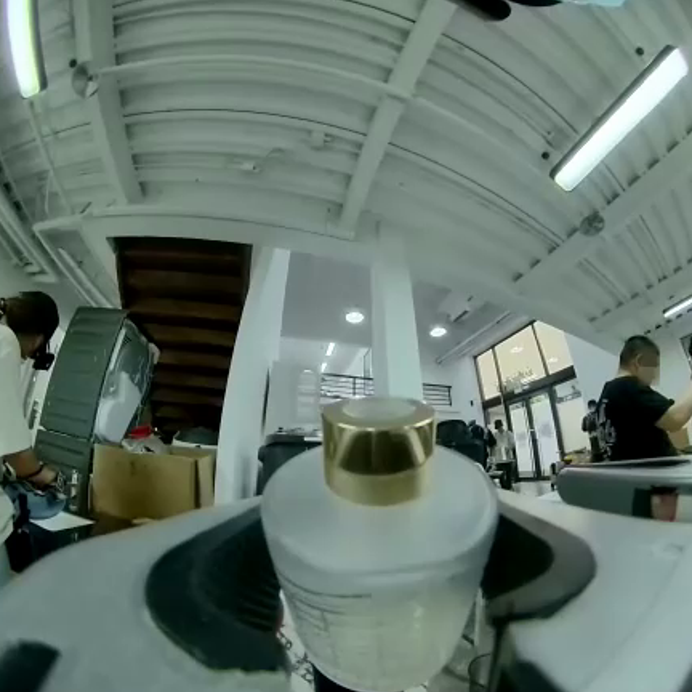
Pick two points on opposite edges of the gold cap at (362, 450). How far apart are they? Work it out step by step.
Real size: about 3.4 cm
Opposite edges: (322, 450), (433, 450)
Size in the image = 433 - 322 = 111 px
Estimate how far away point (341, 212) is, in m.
1.51
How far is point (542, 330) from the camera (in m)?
5.64
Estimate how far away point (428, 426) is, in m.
0.07
